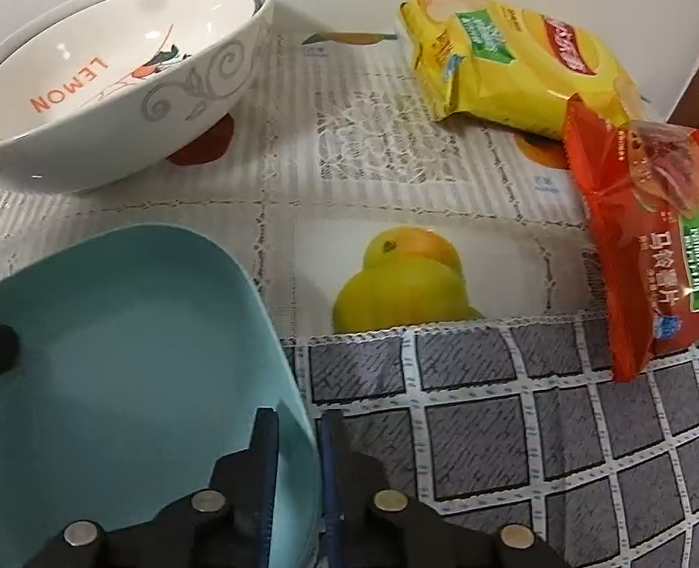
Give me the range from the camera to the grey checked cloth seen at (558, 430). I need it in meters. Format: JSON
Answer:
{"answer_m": 0.14}
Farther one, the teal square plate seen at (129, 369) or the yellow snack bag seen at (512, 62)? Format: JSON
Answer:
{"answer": "yellow snack bag"}
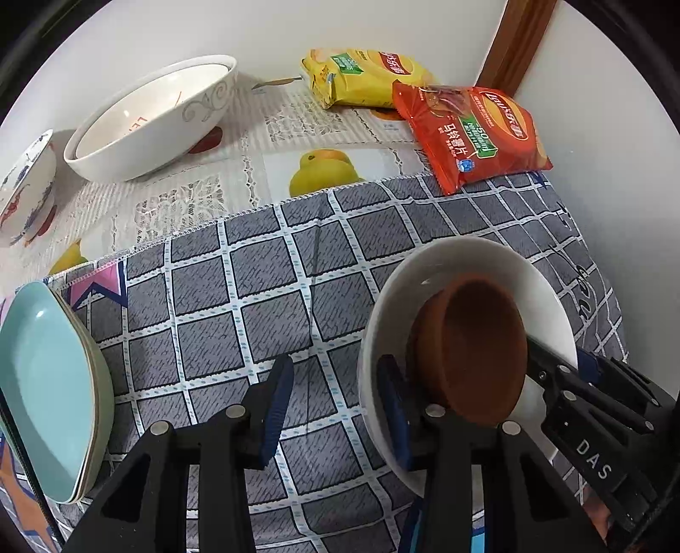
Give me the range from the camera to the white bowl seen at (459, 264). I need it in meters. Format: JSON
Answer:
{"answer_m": 0.11}
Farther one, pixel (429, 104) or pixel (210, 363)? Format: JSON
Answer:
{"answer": "pixel (429, 104)"}
